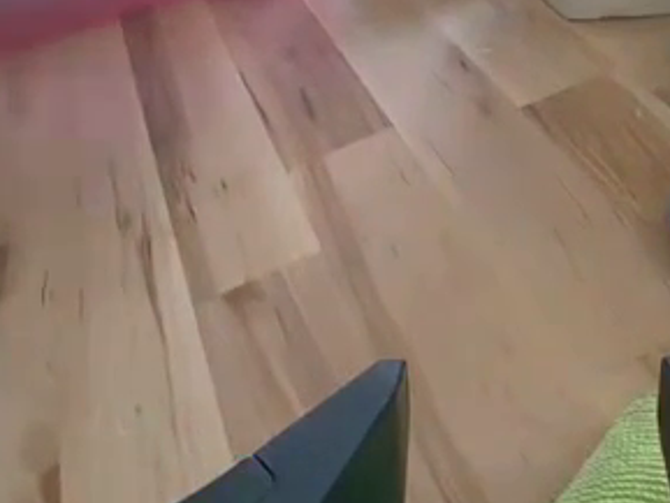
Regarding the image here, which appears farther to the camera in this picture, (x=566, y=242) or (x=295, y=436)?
(x=566, y=242)

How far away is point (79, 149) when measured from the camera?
33.9cm

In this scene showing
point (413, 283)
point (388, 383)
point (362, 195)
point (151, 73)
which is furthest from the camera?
point (151, 73)

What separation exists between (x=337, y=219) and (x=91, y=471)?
10.6 cm

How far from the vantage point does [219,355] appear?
0.23m

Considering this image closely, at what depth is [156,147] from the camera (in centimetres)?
32.3

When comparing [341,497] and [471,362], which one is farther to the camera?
[471,362]

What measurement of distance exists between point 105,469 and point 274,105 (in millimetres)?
168

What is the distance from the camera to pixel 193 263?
26.4 cm

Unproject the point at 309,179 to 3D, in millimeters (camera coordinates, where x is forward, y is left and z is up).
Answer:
(281, 8, 26)

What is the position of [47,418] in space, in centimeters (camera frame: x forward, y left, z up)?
(23.2, 8.1, -4.8)

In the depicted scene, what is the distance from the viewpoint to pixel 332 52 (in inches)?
13.62

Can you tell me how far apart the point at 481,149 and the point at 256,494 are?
0.708 ft

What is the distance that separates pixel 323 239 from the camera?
25.5 cm

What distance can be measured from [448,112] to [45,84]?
209mm

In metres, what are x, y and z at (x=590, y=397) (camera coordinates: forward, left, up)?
(0.183, -0.065, -0.037)

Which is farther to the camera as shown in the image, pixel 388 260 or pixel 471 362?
pixel 388 260

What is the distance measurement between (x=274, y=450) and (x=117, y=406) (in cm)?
16.1

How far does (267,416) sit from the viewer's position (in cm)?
20.9

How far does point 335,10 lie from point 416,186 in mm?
151

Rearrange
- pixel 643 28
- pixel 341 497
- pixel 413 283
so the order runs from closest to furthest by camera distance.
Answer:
pixel 341 497, pixel 413 283, pixel 643 28

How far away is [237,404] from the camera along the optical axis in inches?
8.46

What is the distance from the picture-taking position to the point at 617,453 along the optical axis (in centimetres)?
15.6
